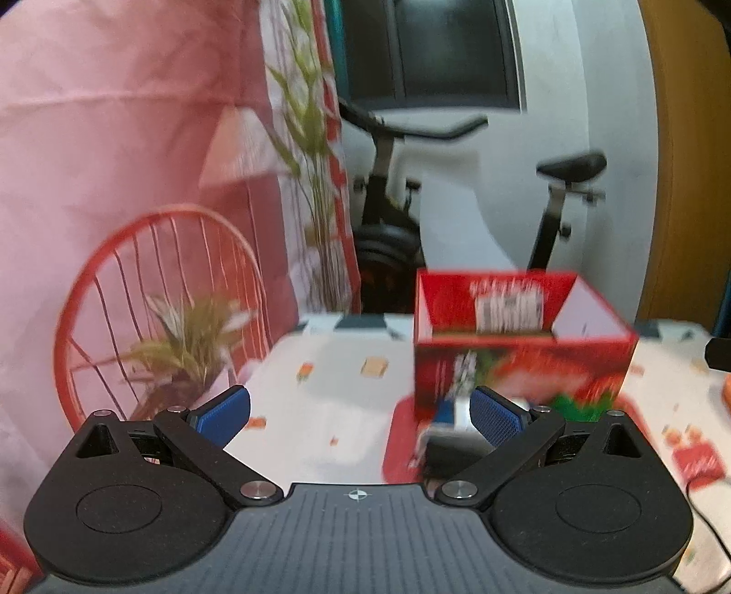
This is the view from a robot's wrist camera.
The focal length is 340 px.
[request] Need to know the nearer one: the spot at pixel (410, 237) or the spot at pixel (336, 121).
[reply] spot at pixel (336, 121)
[request] Which is at a greater distance from the camera, the spot at pixel (277, 242) or the spot at pixel (331, 385)?
[reply] spot at pixel (277, 242)
[request] Estimate how far from the lens the spot at pixel (478, 55) is. (in millimeters) Leave out the unit.
[reply] 1085
[request] Please verify whether the lens is less than 630mm from the spot at pixel (92, 385). Yes or no?
[reply] Yes
[request] Could you work out the distance between the spot at pixel (92, 385) and the spot at pixel (336, 121), in millimeters? Leave out the unit.
[reply] 861
[request] Does the spot at pixel (508, 136) sit beyond the 2400mm mark from the camera? Yes or no?
[reply] No
